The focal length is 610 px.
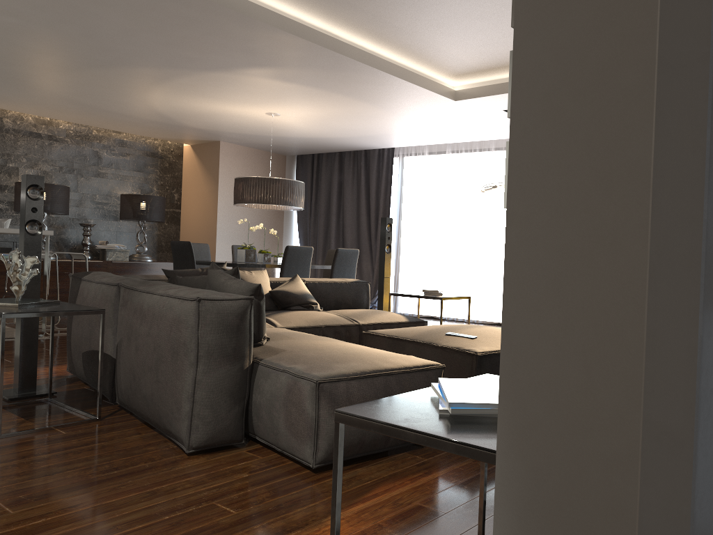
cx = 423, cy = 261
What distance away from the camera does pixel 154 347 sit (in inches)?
111

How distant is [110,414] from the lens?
3.21 m

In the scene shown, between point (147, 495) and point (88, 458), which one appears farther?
point (88, 458)

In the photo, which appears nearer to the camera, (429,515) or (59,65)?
(429,515)

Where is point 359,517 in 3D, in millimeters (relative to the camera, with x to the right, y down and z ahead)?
(-217, 863, 2062)

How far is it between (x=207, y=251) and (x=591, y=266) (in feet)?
24.3

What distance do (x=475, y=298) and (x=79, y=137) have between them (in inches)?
232

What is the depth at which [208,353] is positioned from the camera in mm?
2611

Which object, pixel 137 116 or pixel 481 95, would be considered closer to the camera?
pixel 481 95

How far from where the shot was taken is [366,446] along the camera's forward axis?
260 cm

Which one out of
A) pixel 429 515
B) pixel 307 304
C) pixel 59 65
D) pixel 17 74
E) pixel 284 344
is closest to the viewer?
pixel 429 515

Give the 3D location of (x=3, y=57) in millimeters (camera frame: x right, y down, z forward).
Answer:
(-3695, -1794, 5391)

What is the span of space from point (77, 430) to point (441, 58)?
4.12 m

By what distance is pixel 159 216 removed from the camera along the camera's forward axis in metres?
8.70

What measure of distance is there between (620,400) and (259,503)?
1.82 m

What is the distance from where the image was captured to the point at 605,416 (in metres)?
0.67

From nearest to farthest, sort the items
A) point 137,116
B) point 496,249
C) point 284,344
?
point 284,344 → point 137,116 → point 496,249

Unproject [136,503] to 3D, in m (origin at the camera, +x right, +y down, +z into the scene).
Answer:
(-0.99, 0.83, 2.10)

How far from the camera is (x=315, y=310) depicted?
4.75m

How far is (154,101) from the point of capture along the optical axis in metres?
6.77

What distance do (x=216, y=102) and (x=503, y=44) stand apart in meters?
3.33

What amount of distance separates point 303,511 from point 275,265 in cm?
472

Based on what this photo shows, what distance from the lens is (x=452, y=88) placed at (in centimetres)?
637
